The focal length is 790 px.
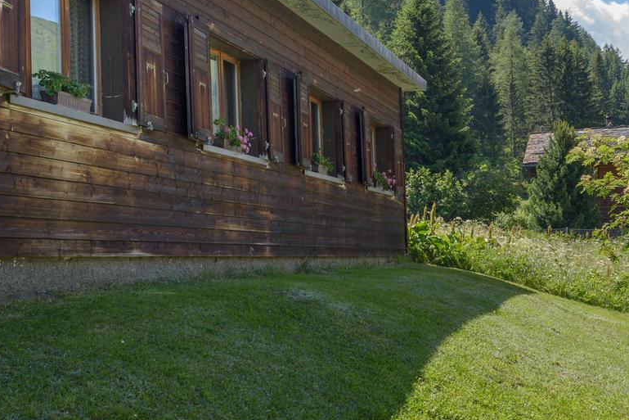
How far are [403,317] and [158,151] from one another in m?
3.12

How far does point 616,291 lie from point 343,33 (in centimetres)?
801

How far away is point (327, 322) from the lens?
7.15m

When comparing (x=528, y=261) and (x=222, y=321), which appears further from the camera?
(x=528, y=261)

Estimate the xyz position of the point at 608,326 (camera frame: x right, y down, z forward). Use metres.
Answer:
(4.62, 1.82, 12.40)

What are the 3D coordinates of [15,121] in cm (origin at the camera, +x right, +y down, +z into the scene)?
(-236, -70, 618)

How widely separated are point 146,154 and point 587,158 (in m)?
4.26

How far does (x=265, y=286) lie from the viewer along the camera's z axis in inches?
319

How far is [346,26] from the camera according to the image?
13057 millimetres

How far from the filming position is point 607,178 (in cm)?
685

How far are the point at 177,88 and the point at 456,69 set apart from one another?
38784mm

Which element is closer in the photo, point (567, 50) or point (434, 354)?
point (434, 354)

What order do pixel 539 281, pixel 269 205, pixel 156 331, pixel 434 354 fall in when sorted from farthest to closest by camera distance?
1. pixel 539 281
2. pixel 269 205
3. pixel 434 354
4. pixel 156 331

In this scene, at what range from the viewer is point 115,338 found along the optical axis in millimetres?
5212

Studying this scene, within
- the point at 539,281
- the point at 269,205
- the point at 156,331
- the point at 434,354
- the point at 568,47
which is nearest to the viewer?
the point at 156,331

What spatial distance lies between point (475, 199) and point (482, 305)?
86.7 feet

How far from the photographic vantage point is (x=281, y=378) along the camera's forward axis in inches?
216

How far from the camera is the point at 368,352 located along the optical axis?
670cm

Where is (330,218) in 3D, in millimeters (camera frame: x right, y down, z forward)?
(278, 134, 13316)

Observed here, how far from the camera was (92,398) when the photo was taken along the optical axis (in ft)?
13.9

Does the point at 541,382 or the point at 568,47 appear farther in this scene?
the point at 568,47

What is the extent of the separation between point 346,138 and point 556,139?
70.2ft

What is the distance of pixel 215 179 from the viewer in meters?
9.36
